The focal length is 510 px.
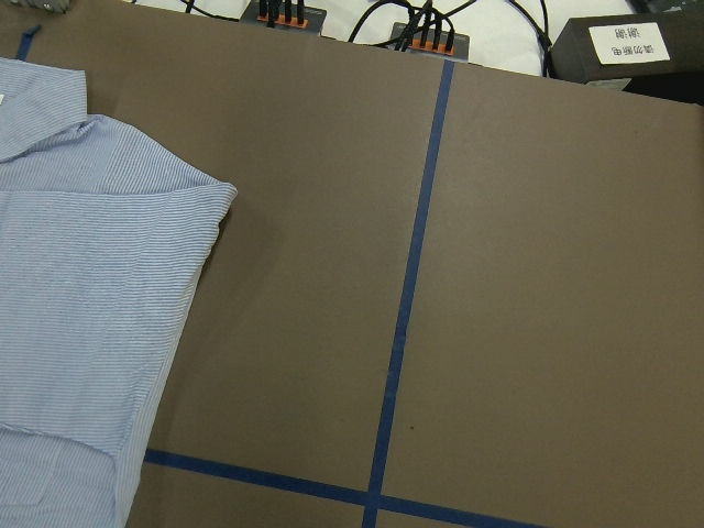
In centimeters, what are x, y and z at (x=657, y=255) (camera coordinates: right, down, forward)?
(26.7, -0.6, 44.6)

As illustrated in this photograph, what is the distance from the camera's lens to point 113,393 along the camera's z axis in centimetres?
39.6

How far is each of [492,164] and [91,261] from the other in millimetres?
360

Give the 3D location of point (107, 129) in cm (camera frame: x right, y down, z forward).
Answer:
(-22.3, -12.1, 46.0)

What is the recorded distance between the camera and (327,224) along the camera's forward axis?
44.4 centimetres

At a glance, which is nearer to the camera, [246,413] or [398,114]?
[246,413]

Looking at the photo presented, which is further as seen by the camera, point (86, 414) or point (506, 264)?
point (506, 264)

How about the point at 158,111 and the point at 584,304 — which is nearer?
the point at 584,304

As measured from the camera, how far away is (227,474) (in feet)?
1.258

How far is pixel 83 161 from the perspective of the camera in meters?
0.453

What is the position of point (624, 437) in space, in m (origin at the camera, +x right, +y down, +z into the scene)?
(0.214, 0.138, 0.402)

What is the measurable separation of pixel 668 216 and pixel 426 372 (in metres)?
0.264

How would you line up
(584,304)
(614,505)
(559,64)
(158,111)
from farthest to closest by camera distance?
(559,64)
(158,111)
(584,304)
(614,505)

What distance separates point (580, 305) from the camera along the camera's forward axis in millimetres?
431

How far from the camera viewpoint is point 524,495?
387mm

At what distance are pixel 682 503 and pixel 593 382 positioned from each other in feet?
0.356

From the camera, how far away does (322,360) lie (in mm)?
410

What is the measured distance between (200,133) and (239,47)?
0.098 meters

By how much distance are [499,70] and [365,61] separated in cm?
13.1

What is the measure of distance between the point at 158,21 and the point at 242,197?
0.207 m

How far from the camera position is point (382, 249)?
17.28 inches

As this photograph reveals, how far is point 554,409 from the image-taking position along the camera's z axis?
406mm

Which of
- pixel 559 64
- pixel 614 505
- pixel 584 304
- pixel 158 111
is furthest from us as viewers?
pixel 559 64
